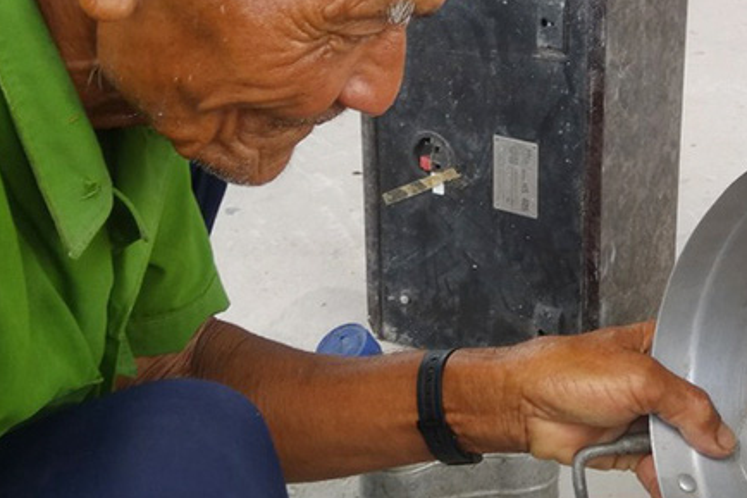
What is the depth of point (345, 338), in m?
1.91
